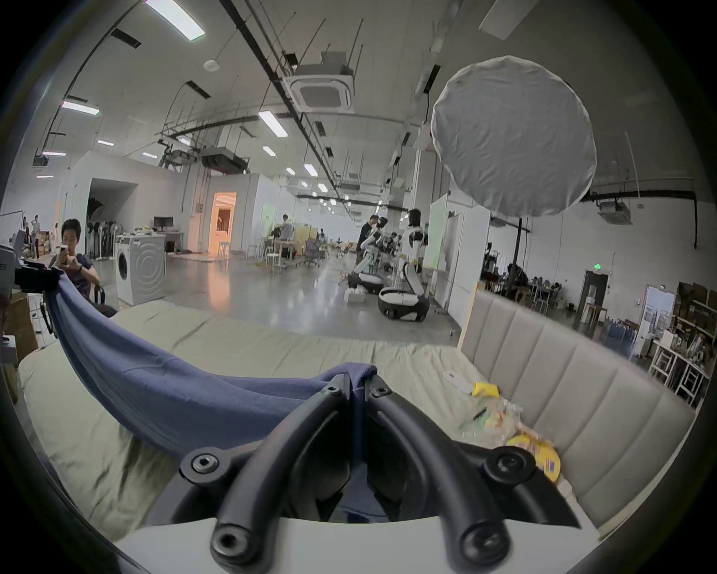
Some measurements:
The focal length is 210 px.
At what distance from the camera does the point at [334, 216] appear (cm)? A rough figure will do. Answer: It's about 685 centimetres away.
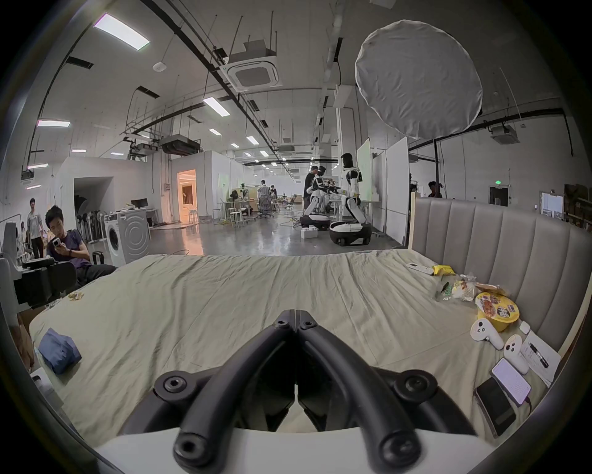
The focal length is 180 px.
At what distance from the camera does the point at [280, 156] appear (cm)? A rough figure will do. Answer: It's about 708 centimetres away.
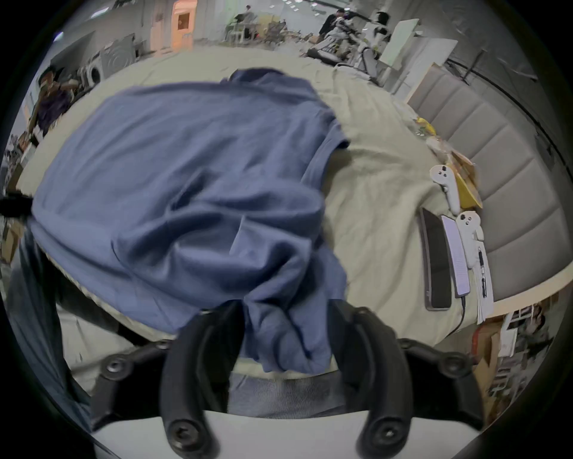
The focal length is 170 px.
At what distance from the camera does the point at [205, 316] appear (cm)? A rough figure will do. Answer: It's about 9 centimetres away.
